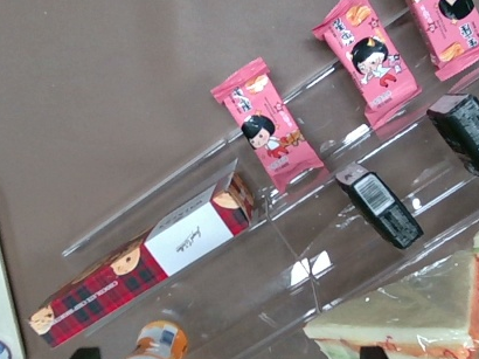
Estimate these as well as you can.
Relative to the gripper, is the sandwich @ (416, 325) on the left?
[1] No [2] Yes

1

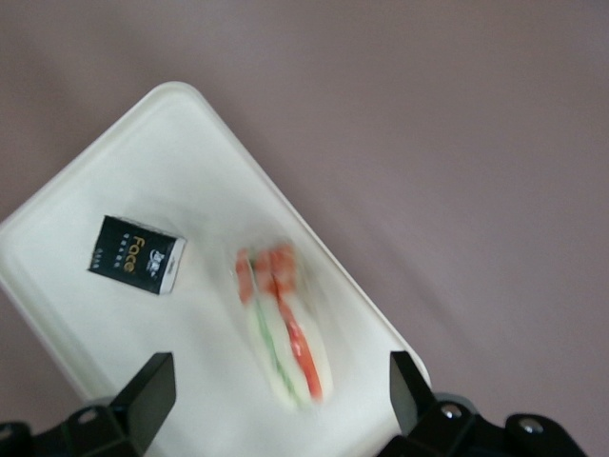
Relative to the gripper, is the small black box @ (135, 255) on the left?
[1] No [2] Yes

2

